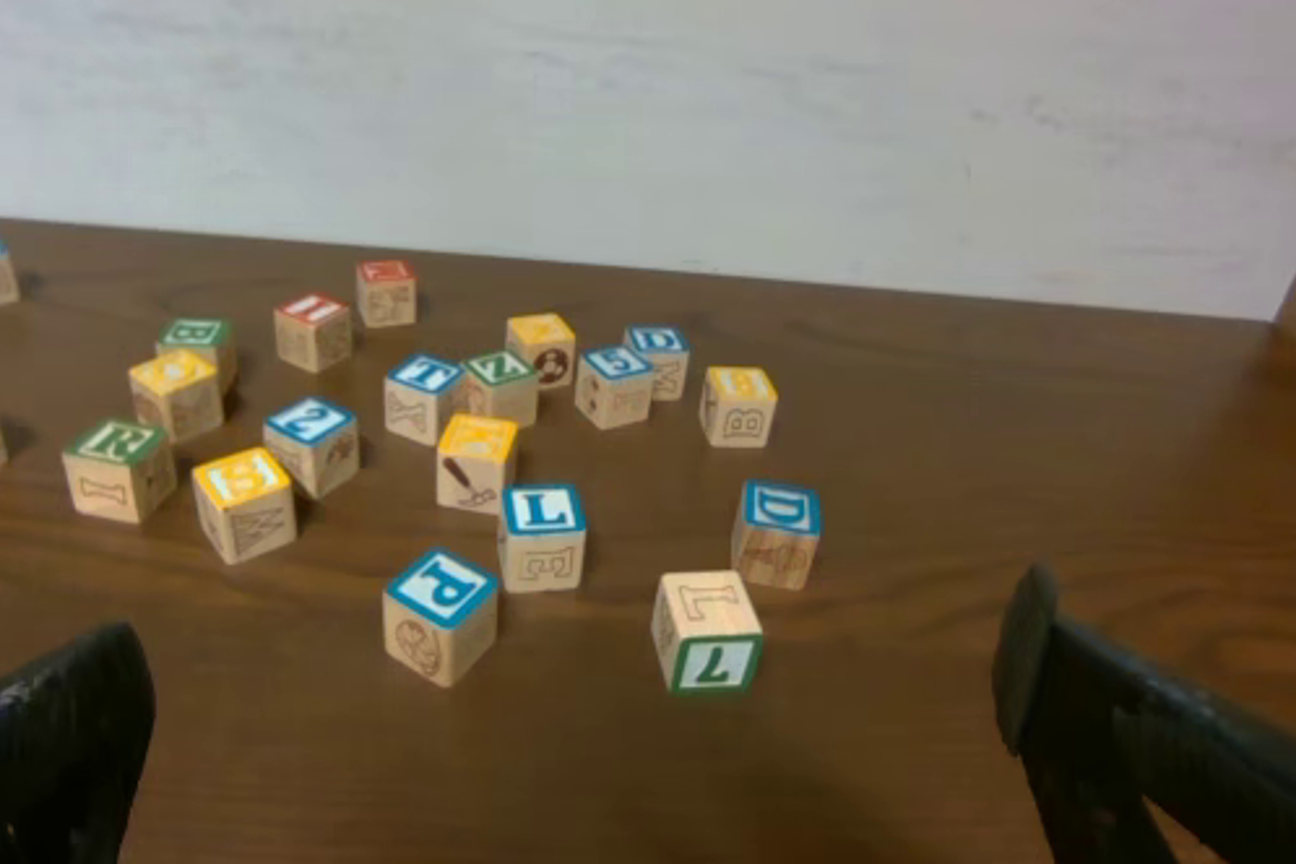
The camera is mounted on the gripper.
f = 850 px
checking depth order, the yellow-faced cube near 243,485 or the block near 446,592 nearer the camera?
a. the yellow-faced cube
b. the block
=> b. the block
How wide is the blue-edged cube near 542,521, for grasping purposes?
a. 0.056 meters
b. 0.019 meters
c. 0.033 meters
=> c. 0.033 meters
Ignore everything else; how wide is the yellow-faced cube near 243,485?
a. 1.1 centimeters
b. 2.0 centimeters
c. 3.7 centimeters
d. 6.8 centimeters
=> c. 3.7 centimeters
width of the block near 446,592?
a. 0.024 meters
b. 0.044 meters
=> b. 0.044 meters
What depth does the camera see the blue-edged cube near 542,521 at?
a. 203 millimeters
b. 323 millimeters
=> b. 323 millimeters
